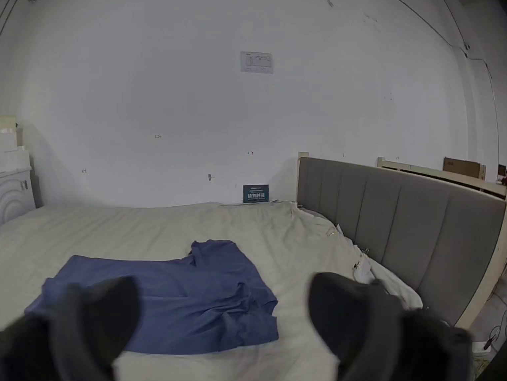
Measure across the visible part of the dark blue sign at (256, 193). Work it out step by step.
Physical size ≈ 17.6 cm
Endpoints: (243, 194), (268, 193)
Size in the image = √((268 - 243)² + (194 - 193)²) = 25 px
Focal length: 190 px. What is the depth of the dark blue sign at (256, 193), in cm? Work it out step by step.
Depth = focal length × physical size / size in the image = 190 × 17.6 / 25 = 133.8 cm
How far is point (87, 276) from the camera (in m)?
0.44
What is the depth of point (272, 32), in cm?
103.9
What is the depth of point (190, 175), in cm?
122.8
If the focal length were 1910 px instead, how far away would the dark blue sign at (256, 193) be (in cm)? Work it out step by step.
Depth = focal length × physical size / size in the image = 1910 × 17.6 / 25 = 1344.6 cm
